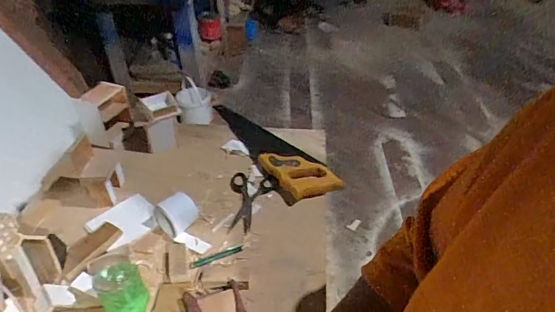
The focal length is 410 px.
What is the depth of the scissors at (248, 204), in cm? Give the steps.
Opposite edges: (244, 174), (245, 233)
True span parallel to the image plane ~ 10.7 cm
Span in the image = sqrt((245 - 244)**2 + (233 - 174)**2) = 59 px
Distance = focal length * true span / span in the image = 410 * 10.7 / 59 = 74.4 cm
